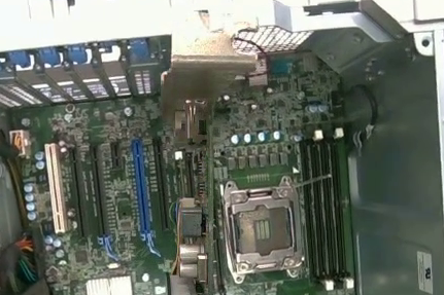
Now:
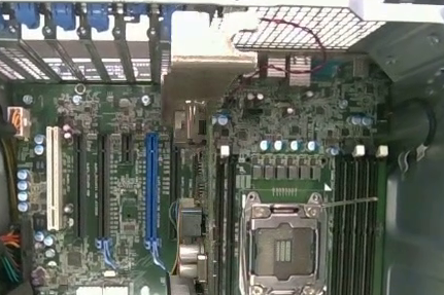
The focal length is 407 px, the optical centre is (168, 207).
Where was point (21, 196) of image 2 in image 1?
[29, 207]
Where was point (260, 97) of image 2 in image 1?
[226, 98]
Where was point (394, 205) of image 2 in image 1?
[355, 179]
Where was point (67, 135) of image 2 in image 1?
[63, 149]
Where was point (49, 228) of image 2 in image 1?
[57, 231]
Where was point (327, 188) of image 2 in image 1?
[295, 171]
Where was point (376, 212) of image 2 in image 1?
[340, 187]
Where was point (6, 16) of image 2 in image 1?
[2, 59]
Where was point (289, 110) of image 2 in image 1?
[254, 106]
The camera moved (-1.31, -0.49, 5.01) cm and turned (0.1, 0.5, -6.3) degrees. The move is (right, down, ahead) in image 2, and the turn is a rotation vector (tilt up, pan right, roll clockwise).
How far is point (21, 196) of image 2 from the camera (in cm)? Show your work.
In image 1: (29, 207)
Lens distortion: small
With the camera's turn undone = (29, 207) rotated by (-0.1, -0.5, 6.3) degrees = (26, 192)
Shift in x = 26 - 21 = 5 px, too small to triangulate
Depth by eye: about 34.2 cm
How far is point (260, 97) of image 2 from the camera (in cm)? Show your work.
In image 1: (226, 98)
Lens distortion: small
With the camera's turn undone = (226, 98) rotated by (-0.1, -0.5, 6.3) degrees = (234, 106)
Shift in x = 234 - 260 = -26 px
Pixels from centre = 234 - 168 = 66 px
Depth = (focal length * move right - pixels from centre * move ahead) / shift = (407 * (-1.31) - 66 * 5.01) / (-26) = (-533.17 - 330.66) / (-26) = -863.83 / (-26) = 33.2 cm
